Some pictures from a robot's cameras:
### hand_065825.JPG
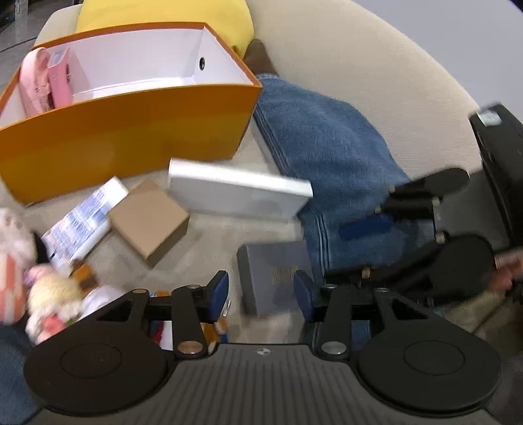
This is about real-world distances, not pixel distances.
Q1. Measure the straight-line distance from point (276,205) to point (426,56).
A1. ~36.9 cm

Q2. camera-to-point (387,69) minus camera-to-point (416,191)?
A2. ~12.7 cm

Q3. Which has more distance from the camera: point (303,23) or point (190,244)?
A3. point (303,23)

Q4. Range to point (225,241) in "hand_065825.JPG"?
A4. ~24.8 cm

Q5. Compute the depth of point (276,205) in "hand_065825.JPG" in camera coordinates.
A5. ~25.2 cm

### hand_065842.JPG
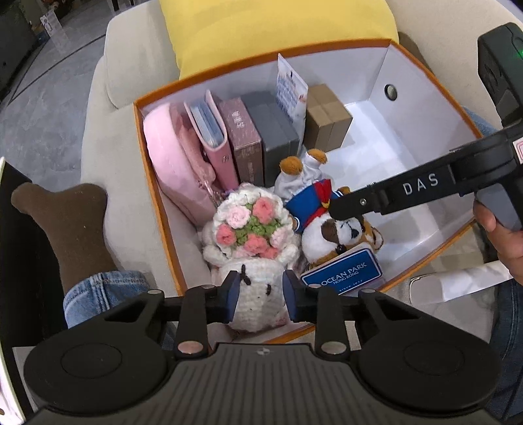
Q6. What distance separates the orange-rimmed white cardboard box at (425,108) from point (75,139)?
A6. ~117.9 cm

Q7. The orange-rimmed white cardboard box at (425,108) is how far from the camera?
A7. ~21.3 cm

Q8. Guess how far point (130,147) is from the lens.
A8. ~28.9 cm

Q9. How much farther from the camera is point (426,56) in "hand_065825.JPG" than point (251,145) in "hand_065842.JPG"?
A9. 9.3 cm

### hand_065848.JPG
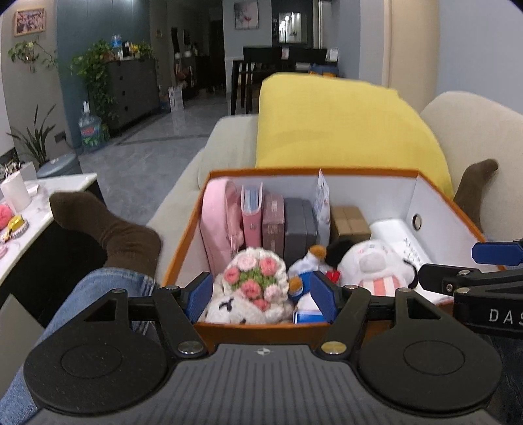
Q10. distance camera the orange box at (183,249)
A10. ~20.3 cm

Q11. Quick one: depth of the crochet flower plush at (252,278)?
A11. ~21.3 cm

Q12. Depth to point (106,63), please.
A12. ~174.3 cm

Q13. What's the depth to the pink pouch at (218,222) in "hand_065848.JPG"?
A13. ~24.8 cm

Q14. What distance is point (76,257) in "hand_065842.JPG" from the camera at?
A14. ~20.4 cm

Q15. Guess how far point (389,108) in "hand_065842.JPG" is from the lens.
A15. ~26.9 cm

